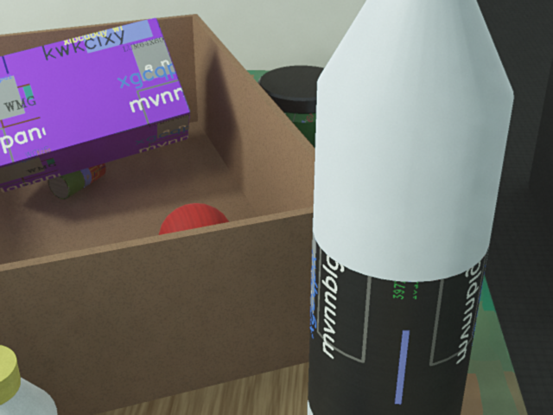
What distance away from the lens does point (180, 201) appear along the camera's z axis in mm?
723

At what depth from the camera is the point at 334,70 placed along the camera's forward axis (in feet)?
1.147

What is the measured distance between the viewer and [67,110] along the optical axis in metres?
0.664

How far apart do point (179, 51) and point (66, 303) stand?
1.396 feet

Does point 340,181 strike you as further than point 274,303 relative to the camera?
No

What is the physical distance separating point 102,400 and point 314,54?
0.607 meters

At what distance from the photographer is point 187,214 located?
58.8 centimetres

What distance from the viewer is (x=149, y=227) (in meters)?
0.686

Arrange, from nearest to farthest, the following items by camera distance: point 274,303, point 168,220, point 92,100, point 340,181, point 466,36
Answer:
1. point 466,36
2. point 340,181
3. point 274,303
4. point 168,220
5. point 92,100

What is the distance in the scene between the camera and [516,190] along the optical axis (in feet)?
7.931

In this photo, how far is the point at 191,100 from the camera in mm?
854

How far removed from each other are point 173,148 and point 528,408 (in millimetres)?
1145

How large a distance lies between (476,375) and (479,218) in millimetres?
212

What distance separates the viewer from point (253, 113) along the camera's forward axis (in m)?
0.662

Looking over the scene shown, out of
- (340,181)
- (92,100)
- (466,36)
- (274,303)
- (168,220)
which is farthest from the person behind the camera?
(92,100)

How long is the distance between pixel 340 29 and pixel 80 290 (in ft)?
2.025

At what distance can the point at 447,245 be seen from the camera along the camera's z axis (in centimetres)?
35.8

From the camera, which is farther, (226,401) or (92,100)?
(92,100)

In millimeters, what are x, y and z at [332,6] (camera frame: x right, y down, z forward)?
(67, -243, 965)

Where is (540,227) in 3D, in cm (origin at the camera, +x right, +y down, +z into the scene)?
(74.1, 5.7, 223.9)

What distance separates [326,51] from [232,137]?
0.987ft

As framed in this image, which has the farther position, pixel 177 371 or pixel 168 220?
pixel 168 220

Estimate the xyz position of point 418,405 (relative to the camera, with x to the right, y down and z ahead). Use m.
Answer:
(0.073, 0.101, 0.407)
